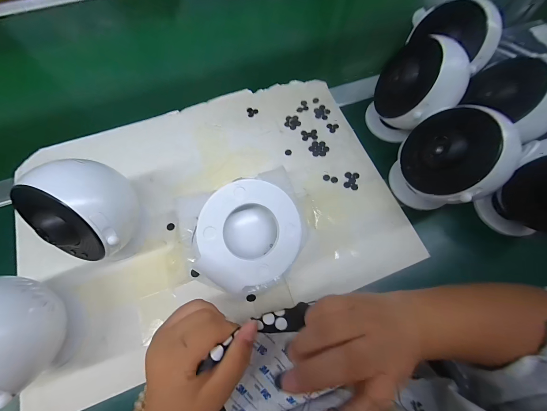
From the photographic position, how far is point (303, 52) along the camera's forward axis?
1066 mm

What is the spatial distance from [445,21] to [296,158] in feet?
0.87

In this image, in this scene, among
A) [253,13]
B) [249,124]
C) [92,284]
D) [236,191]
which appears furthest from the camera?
[253,13]

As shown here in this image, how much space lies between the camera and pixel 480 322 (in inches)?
10.74

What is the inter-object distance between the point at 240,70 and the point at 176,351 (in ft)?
4.24

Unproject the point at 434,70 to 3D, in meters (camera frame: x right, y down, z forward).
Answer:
(0.185, -0.154, 0.273)

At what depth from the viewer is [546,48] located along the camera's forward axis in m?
0.35

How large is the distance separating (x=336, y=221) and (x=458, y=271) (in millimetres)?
192

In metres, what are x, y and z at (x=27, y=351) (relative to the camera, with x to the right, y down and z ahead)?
(-0.213, 0.126, 0.206)

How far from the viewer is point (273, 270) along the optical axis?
200 mm

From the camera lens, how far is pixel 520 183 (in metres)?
0.32

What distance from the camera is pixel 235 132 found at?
0.37 m

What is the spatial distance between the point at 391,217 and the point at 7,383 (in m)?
0.41

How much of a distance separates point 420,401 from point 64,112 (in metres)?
1.34

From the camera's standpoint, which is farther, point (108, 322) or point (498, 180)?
point (108, 322)

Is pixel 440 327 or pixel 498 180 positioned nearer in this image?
pixel 498 180

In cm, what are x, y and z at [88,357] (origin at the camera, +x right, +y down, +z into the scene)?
(-20.9, 17.1, 26.8)

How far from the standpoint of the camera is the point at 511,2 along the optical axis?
1.170 ft

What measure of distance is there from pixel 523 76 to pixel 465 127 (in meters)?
0.13

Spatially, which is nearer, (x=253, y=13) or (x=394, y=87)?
(x=394, y=87)

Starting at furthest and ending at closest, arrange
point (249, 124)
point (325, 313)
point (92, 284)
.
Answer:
point (249, 124), point (92, 284), point (325, 313)

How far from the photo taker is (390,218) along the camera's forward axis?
0.32m

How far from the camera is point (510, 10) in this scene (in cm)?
36.3
